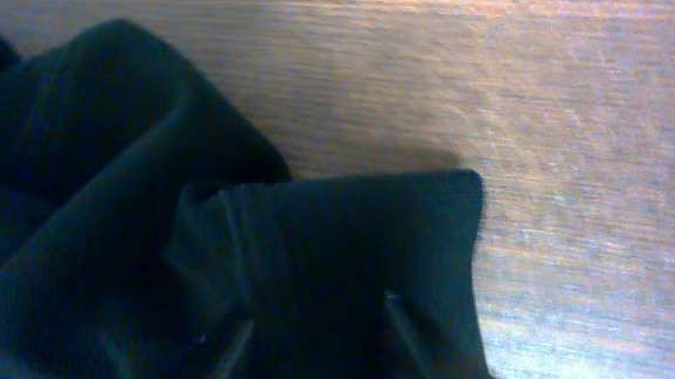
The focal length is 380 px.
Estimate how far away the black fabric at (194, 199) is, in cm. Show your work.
Actual size ≈ 13.8 cm
Edge pixels: (28, 199), (481, 199)
Apparent size = 481 − 28 = 453 px
Depth = focal length × actual size / apparent size = 380 × 13.8 / 453 = 11.6 cm
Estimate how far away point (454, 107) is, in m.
0.117
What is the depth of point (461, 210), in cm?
10.7
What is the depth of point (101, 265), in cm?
10.5
